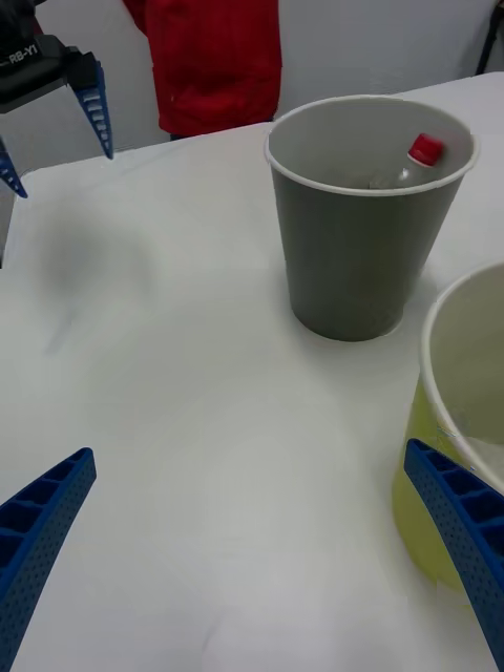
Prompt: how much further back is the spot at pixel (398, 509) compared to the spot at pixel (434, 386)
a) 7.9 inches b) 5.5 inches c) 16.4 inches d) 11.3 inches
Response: b)

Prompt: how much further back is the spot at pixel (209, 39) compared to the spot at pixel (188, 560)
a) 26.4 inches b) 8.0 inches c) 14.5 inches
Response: a)

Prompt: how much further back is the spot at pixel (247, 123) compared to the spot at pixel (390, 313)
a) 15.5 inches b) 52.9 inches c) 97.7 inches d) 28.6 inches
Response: d)

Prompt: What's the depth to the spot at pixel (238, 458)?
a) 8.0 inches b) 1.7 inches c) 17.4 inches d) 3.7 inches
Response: c)

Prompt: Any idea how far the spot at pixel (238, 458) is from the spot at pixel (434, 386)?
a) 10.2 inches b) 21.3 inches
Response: a)

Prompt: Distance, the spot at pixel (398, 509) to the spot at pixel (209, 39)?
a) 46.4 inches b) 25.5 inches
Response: a)

